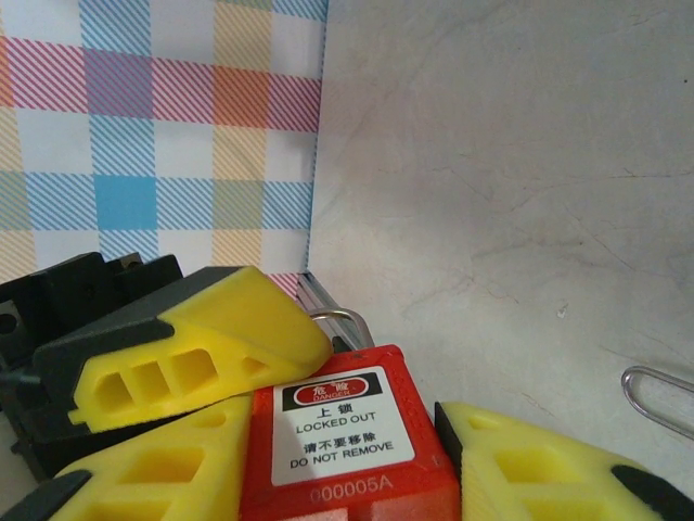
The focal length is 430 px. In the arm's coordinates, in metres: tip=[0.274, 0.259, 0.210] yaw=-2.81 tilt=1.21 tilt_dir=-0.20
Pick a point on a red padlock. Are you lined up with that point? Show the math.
Red padlock: pixel (347, 434)
Going straight down, the gripper lands at: (348, 422)
Error right in the picture ≈ 0.009 m
Error up in the picture ≈ 0.000 m
Picture right, in the arm's axes = (cos(yaw), sin(yaw)) = (cos(-2.81), sin(-2.81)) = (-0.946, -0.326)
Picture up, in the arm's axes = (-sin(yaw), cos(yaw)) = (0.326, -0.946)
Move = error right * picture right + error up * picture up = 0.009 * (-0.946, -0.326) + 0.000 * (0.326, -0.946) = (-0.009, -0.003) m
Target = tip + move = (0.274, 0.259) + (-0.009, -0.003) = (0.265, 0.256) m
Distance to move = sqrt((-0.009)^2 + (-0.003)^2) = 0.009 m
Lined up (within 0.02 m)? 0.009 < 0.02, so yes
